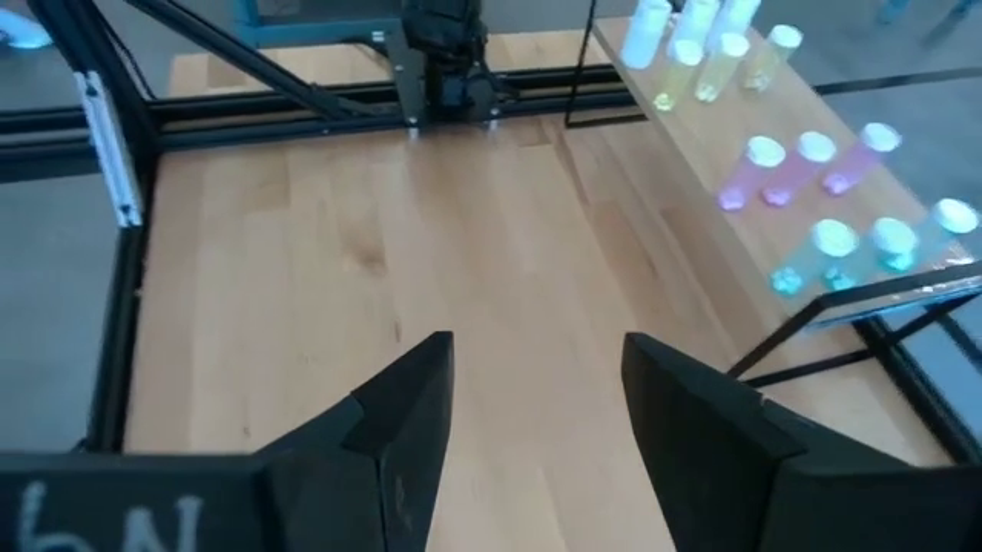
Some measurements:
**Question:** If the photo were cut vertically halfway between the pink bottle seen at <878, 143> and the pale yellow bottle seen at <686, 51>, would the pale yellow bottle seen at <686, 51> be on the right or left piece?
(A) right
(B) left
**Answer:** (B)

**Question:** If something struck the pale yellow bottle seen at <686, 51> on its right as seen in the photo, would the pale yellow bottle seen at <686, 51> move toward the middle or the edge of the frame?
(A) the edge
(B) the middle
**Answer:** (B)

